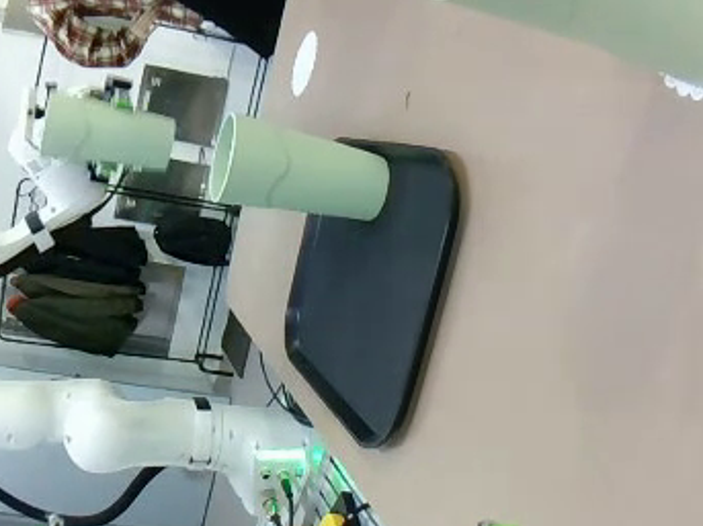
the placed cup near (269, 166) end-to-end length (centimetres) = 17.0
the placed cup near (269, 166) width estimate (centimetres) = 6.9
